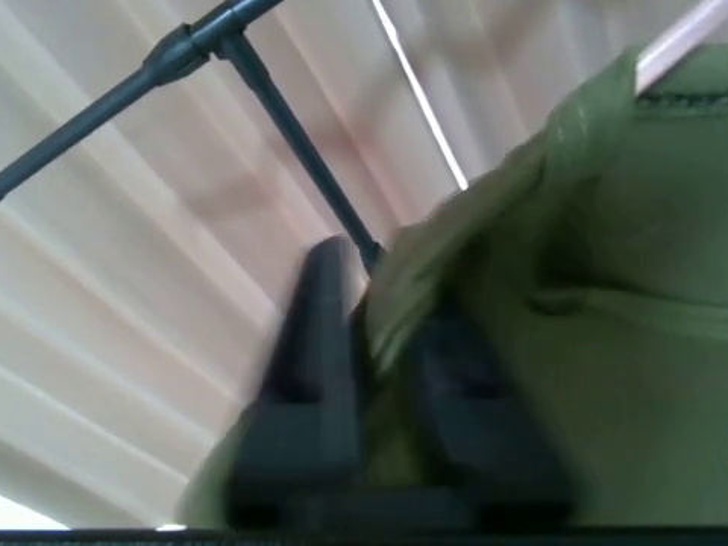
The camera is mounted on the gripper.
> Estimate depth: pixel (269, 261). (in cm)
Around 85.6 centimetres.
> Estimate the distance from the camera to pixel (335, 35). (in cm)
61.6 centimetres from the camera.
> pixel (519, 94) further than 90 centimetres from cam
Return a boolean.
False
> Can you tell how far pixel (155, 232) is from the camera (cm)?
81.8 centimetres, roughly.
> Pixel (112, 355) and pixel (519, 94): distance (cm)?
That's roughly 89.4 centimetres.
